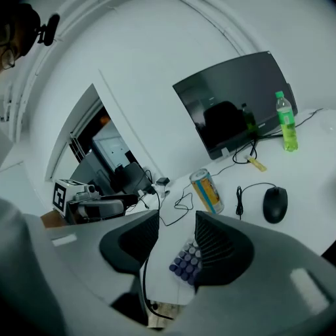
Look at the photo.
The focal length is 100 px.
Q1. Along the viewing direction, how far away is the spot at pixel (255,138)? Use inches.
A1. 17.3 inches

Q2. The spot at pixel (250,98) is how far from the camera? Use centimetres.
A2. 31.2 centimetres

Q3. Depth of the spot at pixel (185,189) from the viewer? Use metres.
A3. 0.505 metres

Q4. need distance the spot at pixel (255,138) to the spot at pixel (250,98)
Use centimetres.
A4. 23.6 centimetres

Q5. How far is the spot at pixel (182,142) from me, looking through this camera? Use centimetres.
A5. 66.2 centimetres

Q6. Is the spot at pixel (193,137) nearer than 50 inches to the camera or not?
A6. Yes

